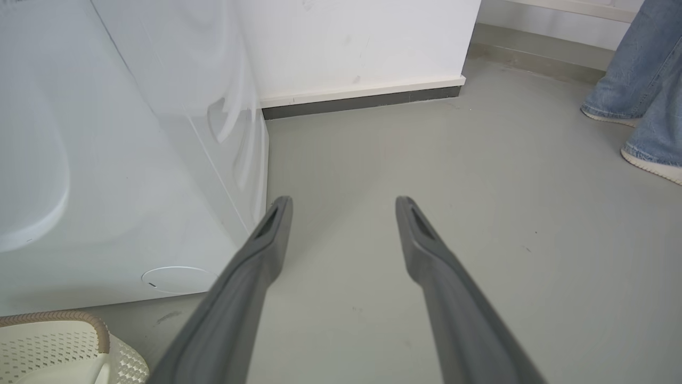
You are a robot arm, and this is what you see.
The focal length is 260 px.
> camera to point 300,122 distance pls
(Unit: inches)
35.1
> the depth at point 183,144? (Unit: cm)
26.6
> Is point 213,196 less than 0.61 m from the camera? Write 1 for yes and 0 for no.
1
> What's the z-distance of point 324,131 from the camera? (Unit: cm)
84.5
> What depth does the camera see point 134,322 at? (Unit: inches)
18.3
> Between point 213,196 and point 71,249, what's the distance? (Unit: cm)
21.2
